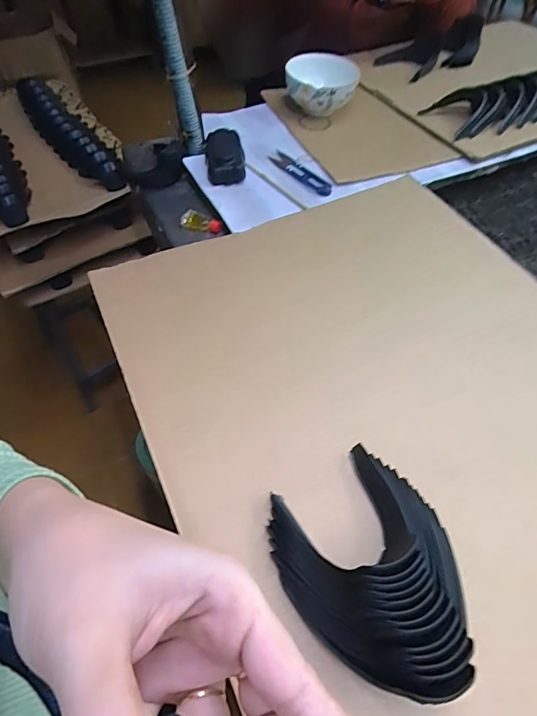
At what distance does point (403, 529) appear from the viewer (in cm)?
26.9

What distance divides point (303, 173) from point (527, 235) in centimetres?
33.9

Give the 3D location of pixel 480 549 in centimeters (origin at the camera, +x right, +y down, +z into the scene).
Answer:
(13.8, 12.4, 28.1)

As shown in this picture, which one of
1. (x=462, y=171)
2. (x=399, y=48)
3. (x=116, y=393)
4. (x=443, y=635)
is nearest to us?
(x=443, y=635)

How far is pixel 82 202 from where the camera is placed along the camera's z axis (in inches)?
31.39

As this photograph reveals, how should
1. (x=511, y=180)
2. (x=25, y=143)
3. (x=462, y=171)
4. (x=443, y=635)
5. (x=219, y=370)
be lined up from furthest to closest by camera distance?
1. (x=25, y=143)
2. (x=511, y=180)
3. (x=462, y=171)
4. (x=219, y=370)
5. (x=443, y=635)

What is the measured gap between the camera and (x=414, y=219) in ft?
1.600

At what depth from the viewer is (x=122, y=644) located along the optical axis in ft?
0.408

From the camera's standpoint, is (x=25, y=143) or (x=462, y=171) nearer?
(x=462, y=171)

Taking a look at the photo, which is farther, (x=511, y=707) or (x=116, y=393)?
(x=116, y=393)

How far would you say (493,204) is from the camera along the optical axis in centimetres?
66.4

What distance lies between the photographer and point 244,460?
1.082 feet

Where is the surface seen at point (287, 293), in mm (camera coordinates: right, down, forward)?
(19, -66, 441)

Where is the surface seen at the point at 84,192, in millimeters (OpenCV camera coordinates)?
(-347, -310, 812)

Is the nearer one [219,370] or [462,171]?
[219,370]

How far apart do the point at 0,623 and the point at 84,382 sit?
40.26 inches

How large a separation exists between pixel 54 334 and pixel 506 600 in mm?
1535

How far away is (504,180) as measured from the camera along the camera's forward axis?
70.3 cm

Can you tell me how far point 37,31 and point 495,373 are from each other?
220.4 cm

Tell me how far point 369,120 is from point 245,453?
1.965ft

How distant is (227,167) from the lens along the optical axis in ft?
1.881

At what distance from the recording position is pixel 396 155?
685 mm

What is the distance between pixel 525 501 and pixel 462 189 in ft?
1.750
